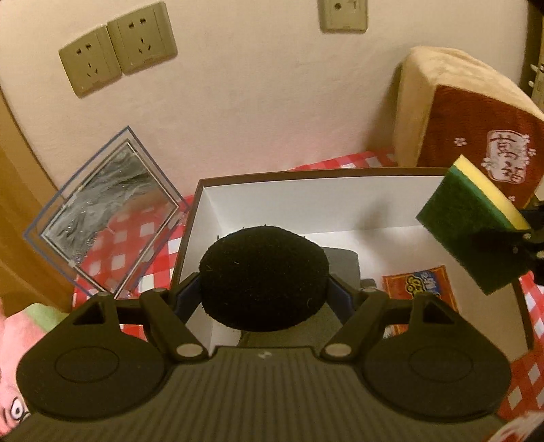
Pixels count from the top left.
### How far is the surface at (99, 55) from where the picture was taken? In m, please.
0.248 m

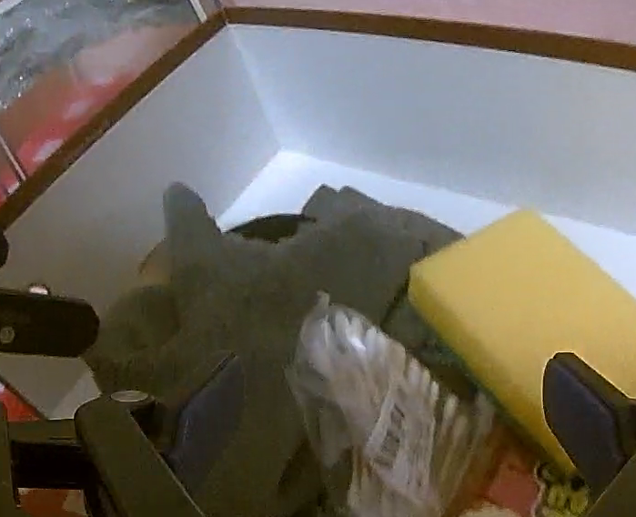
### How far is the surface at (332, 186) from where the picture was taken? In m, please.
0.433 m

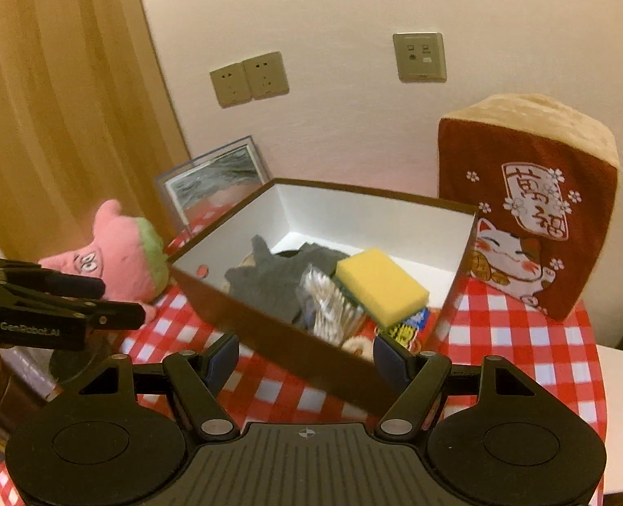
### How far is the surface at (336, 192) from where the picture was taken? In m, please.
0.466 m

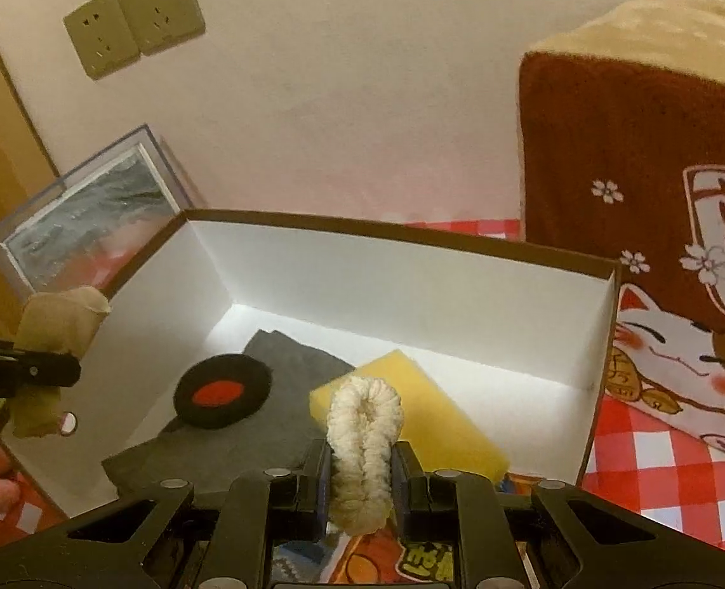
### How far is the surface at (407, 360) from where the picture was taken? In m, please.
0.310 m

